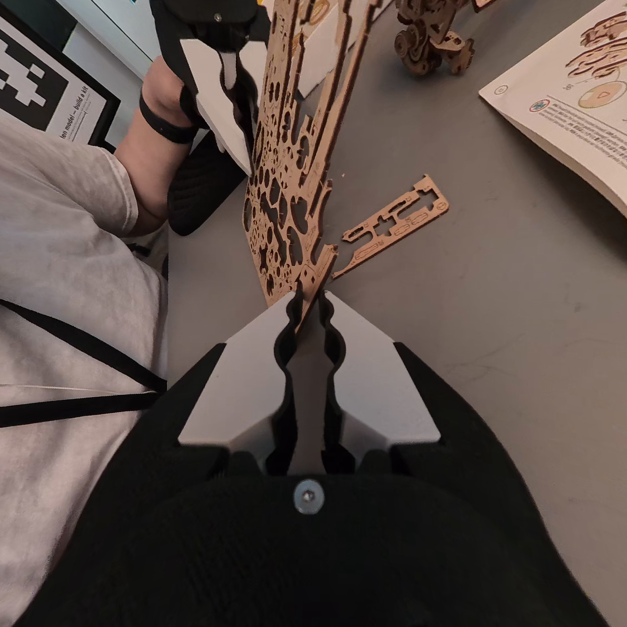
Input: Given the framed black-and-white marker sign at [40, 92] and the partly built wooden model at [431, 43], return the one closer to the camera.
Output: The partly built wooden model
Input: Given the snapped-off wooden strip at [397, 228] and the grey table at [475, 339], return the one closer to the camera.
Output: The grey table
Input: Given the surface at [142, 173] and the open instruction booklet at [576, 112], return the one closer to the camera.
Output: The open instruction booklet at [576, 112]
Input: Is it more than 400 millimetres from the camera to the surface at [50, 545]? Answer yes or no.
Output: No
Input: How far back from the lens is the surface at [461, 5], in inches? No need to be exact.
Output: 6 inches
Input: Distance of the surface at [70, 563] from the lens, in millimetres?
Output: 45 millimetres
